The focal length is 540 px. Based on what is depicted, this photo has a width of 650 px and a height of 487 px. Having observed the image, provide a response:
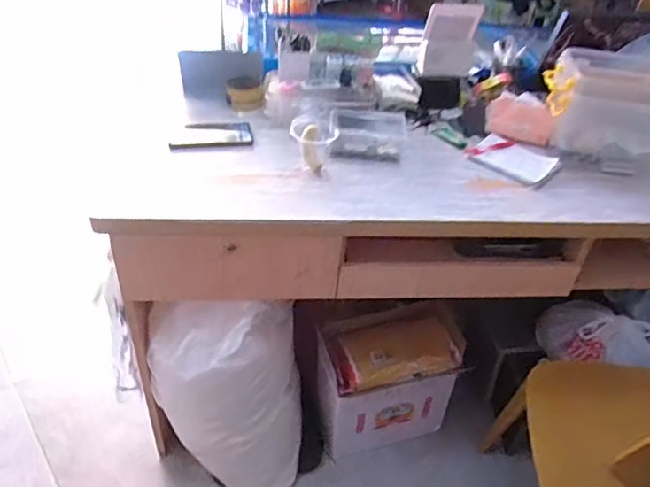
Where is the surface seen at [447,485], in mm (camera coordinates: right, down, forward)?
(310, 612, 1379)

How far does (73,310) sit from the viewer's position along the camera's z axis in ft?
5.270

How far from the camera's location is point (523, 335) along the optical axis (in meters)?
1.437

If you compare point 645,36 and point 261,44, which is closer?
point 645,36

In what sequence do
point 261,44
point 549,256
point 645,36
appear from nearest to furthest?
1. point 549,256
2. point 645,36
3. point 261,44

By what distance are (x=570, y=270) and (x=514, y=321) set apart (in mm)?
423

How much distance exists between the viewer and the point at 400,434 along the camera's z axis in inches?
54.97

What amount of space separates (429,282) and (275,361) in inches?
15.81

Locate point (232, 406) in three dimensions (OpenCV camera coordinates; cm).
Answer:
(-20.0, 35.3, 117.8)

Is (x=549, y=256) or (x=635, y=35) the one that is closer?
(x=549, y=256)

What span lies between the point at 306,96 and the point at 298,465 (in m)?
0.857

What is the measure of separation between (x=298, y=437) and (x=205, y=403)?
0.275 metres

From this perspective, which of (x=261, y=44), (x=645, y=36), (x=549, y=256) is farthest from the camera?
(x=261, y=44)

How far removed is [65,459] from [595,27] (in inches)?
60.41

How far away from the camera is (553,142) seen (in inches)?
44.27

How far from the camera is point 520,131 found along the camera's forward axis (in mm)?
1181

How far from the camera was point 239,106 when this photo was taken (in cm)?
118.1

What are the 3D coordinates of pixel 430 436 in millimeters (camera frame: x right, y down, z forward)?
(276, 504, 1419)

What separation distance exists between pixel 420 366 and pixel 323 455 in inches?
12.96

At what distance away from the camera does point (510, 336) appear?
1.446 meters

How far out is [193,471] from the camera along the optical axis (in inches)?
45.39

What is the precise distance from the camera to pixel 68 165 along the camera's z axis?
64.97 inches
